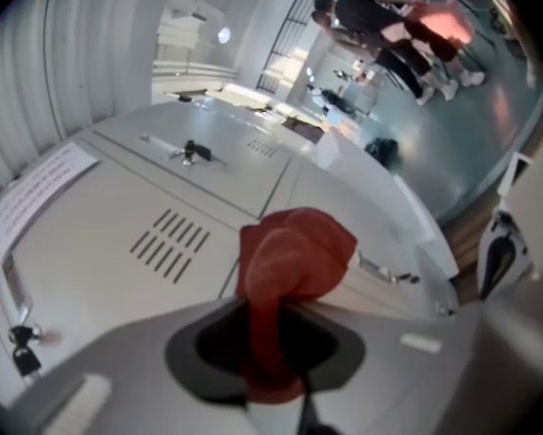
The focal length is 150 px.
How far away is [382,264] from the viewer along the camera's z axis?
256 mm

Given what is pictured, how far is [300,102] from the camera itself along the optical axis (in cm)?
446.8

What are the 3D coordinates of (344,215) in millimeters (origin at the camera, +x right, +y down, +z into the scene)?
(156, -5, 297)

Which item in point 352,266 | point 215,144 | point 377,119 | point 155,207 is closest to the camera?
point 155,207

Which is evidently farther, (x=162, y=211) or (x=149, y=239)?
(x=162, y=211)

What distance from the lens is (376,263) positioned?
247mm

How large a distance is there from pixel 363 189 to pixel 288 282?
487 mm

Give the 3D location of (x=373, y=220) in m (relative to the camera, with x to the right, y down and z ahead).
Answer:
(0.270, 0.006, 0.351)

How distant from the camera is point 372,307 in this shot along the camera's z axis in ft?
0.590

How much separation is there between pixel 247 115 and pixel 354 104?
4.006 meters

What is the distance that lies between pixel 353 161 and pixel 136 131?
0.598 m

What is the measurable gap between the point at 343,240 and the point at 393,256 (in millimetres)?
299

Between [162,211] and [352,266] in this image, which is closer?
[162,211]

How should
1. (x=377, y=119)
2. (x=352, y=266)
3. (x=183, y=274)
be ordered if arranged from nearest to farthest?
(x=183, y=274), (x=352, y=266), (x=377, y=119)

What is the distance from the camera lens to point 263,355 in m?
0.083

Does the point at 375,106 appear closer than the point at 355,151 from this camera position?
No

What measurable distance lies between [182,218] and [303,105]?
6016 mm

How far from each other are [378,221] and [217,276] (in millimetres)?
424

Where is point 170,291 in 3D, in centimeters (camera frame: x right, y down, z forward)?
(-8.8, 6.5, 10.4)

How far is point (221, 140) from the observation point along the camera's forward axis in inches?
11.23

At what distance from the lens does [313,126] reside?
76.48 inches

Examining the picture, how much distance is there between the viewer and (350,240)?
123 mm

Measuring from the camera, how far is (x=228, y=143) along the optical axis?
11.30 inches
